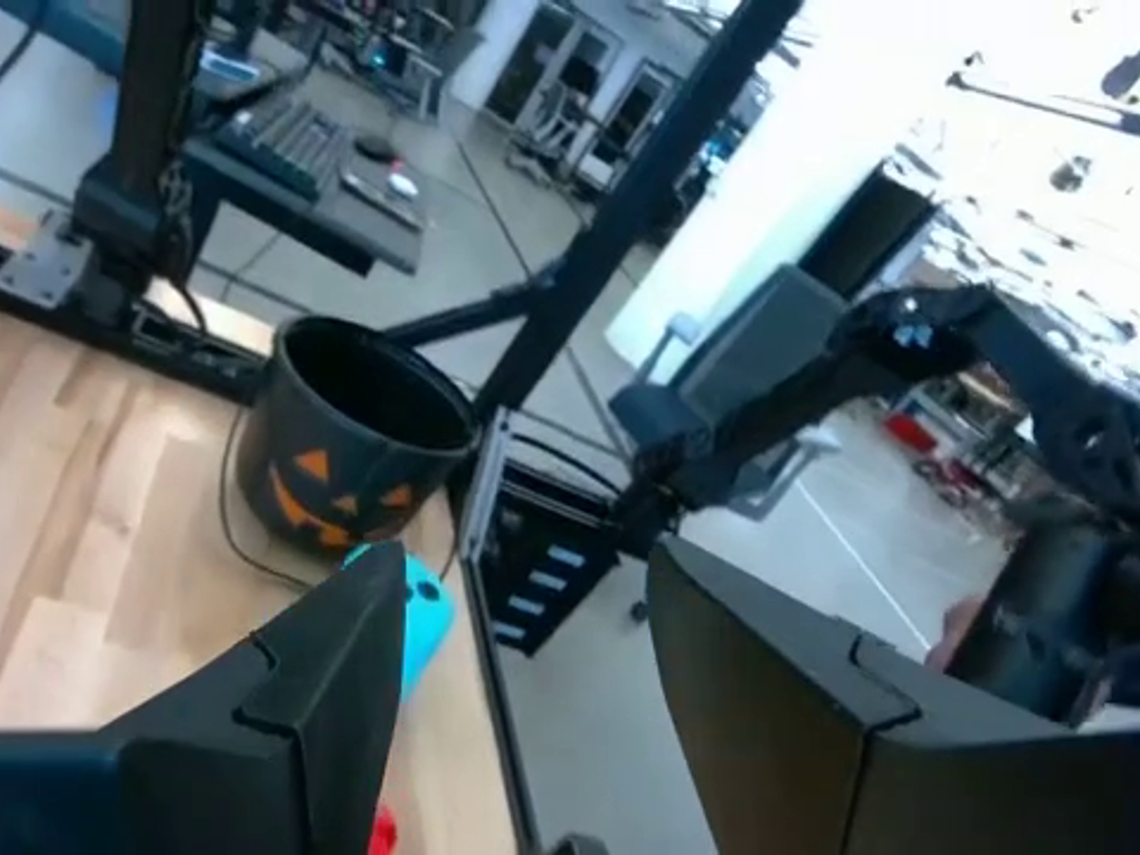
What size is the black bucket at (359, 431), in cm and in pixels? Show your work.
Physical size ≈ 14.8 cm
Opposite edges: (252, 409), (445, 477)
Size in the image = √((445 − 252)² + (477 − 409)²) = 205 px
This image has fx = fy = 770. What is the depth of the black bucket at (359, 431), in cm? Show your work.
Distance from the camera = focal length × physical size / size in the image = 770 × 14.8 / 205 = 55.6 cm
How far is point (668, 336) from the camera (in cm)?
264.4
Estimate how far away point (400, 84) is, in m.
4.90
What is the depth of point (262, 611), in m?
0.53
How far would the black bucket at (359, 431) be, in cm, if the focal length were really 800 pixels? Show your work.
Distance from the camera = focal length × physical size / size in the image = 800 × 14.8 / 205 = 57.8 cm
